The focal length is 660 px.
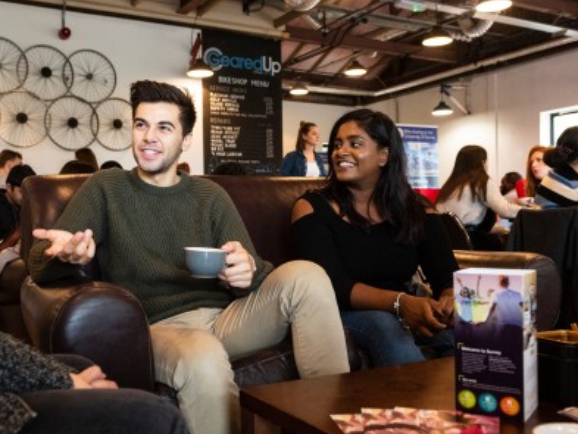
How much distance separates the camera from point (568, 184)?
159 inches

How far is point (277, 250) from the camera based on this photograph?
2.65 metres

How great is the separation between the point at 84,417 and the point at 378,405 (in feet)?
1.95

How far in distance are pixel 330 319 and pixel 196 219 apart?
0.58 meters

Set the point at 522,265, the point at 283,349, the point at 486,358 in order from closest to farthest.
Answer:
the point at 486,358, the point at 283,349, the point at 522,265

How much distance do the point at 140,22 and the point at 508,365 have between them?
649 centimetres

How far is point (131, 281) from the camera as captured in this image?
2.03 meters

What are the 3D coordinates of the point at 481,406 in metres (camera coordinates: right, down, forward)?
(0.34, 0.33, 1.20)

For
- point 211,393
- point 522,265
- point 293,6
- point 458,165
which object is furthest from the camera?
point 293,6

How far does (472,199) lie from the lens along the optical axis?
4.88m

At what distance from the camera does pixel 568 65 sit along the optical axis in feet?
29.3

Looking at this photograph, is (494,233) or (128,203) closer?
(128,203)

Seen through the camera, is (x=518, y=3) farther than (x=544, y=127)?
No

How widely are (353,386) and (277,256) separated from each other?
1.29m

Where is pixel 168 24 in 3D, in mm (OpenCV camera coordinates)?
(-1291, -2059, 7038)

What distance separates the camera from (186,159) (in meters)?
7.10

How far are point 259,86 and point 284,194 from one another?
5.05 meters

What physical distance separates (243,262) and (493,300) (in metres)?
0.83

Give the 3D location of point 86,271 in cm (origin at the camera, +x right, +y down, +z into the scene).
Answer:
(-66, 18, 210)

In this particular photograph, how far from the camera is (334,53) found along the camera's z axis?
1027 cm

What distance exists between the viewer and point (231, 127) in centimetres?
737

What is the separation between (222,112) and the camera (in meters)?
7.31
